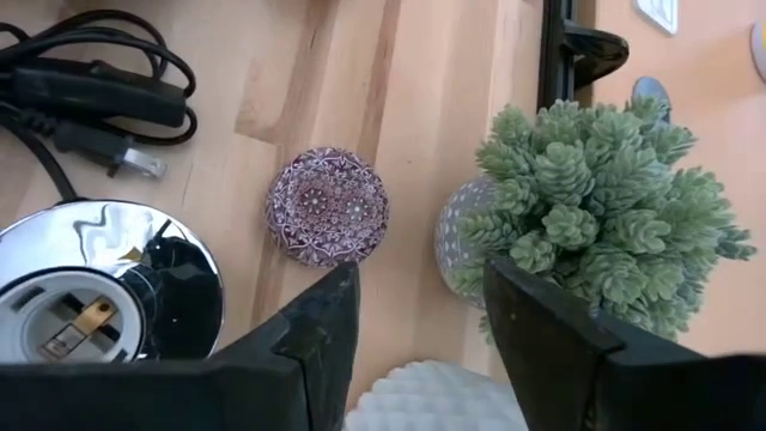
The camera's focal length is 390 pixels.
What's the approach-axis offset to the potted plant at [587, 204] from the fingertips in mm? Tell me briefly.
About 63 millimeters.
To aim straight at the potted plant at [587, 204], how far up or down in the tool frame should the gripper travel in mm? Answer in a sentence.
It's 2 millimeters up.
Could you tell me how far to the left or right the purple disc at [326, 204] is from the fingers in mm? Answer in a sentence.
My estimate is 38 millimeters to the left.
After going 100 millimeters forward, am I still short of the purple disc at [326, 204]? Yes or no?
No
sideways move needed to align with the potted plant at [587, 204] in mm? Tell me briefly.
79 millimeters to the right.
